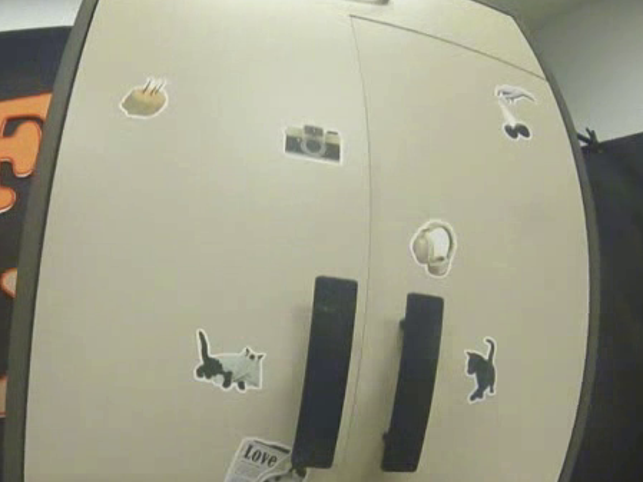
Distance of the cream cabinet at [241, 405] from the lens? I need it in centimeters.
The depth is 29.8 centimeters.
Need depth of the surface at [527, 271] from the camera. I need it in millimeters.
About 404 millimeters.
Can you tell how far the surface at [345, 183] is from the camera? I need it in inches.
The surface at [345, 183] sits about 14.3 inches away.
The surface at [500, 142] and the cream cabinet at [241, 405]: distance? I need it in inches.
Around 14.5 inches, point to point.
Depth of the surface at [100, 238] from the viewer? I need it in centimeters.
30.0 centimeters or so.
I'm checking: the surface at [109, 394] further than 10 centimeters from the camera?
yep
